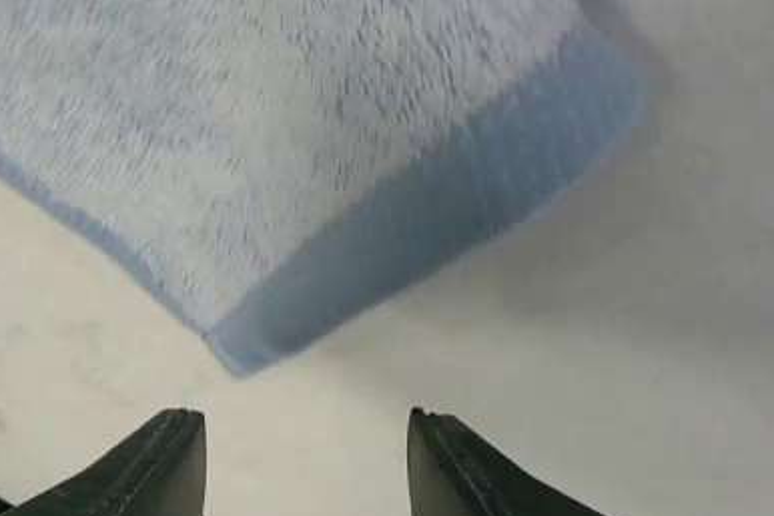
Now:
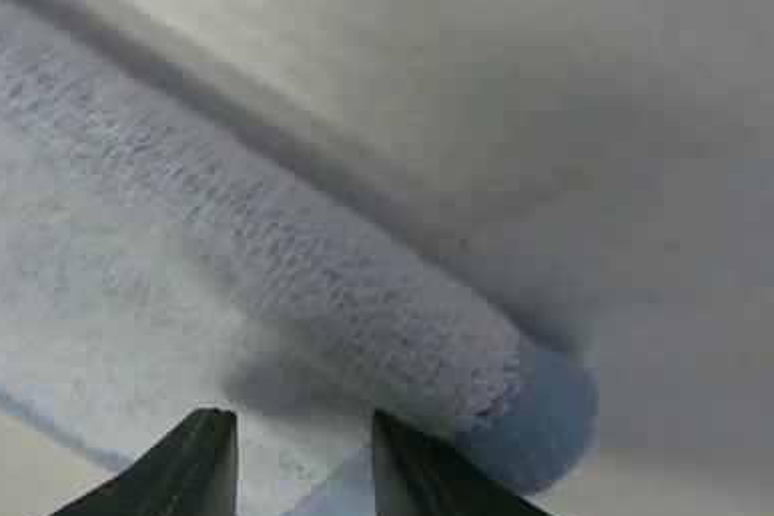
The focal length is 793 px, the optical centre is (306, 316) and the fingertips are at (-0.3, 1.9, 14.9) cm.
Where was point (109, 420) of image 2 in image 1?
[90, 156]
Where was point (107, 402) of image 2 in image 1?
[94, 130]
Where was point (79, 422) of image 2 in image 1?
[50, 164]
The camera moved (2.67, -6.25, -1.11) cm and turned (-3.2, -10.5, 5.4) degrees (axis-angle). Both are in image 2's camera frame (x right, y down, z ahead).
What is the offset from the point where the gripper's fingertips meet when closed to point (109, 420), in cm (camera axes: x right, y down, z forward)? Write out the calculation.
Same point in image 1: (90, 156)
Lens distortion: small
Corrected for the turn = (90, 156) rotated by (3.2, 10.5, -5.4) degrees = (223, 129)
Parallax in y = 129 − 420 = -291 px
Pixels from centre = 129 − 316 = -187 px
Depth = (focal length × move down − pixels from centre × move ahead) / parallax = (793 × (-6.25) − (-187) × (-1.11)) / (-291) = (-4956.25 − 207.57) / (-291) = -5163.82 / (-291) = 17.7 cm
Right of the camera = (x − centre x) × depth / focal length = (109 − 306) × 17.7 / 793 = -4.4 cm
Down from the camera = (y − centre y) × depth / focal length = (420 − 316) × 17.7 / 793 = 2.3 cm
Offset = (right, down, depth) − fingertips = (-4.4, 2.3, 17.7) − (-0.3, 1.9, 14.9) = (-4.1, 0.4, 2.8) cm
Would closing now pinch that exact spot? no
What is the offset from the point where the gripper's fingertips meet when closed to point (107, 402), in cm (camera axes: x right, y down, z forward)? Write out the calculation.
Same point in image 1: (94, 130)
Lens distortion: small
Corrected for the turn = (94, 130) rotated by (3.2, 10.5, -5.4) degrees = (224, 103)
Parallax in y = 103 − 402 = -299 px
Pixels from centre = 103 − 316 = -213 px
Depth = (focal length × move down − pixels from centre × move ahead) / parallax = (793 × (-6.25) − (-213) × (-1.11)) / (-299) = (-4956.25 − 236.43) / (-299) = -5192.68 / (-299) = 17.4 cm
Right of the camera = (x − centre x) × depth / focal length = (107 − 306) × 17.4 / 793 = -4.4 cm
Down from the camera = (y − centre y) × depth / focal length = (402 − 316) × 17.4 / 793 = 1.9 cm
Offset = (right, down, depth) − fingertips = (-4.4, 1.9, 17.4) − (-0.3, 1.9, 14.9) = (-4.1, 0.0, 2.5) cm
Would closing now pinch that exact spot? no
